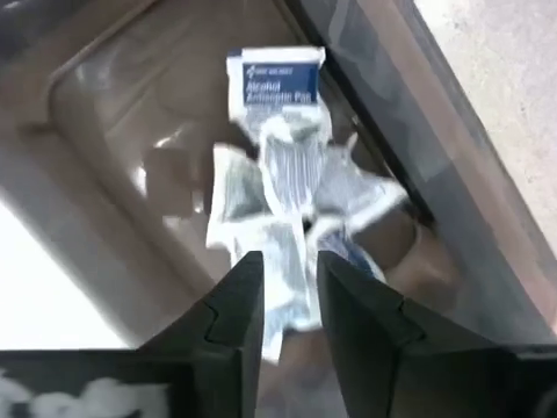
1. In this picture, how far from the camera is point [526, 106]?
Depth: 100.9 centimeters.
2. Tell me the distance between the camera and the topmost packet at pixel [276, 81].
It's roughly 17.1 centimeters from the lens.
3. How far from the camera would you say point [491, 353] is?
Point [491, 353] sits about 4.1 centimeters away.
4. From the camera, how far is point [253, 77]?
17.1 centimeters from the camera.
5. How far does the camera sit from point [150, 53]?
It's roughly 17.2 centimeters from the lens.
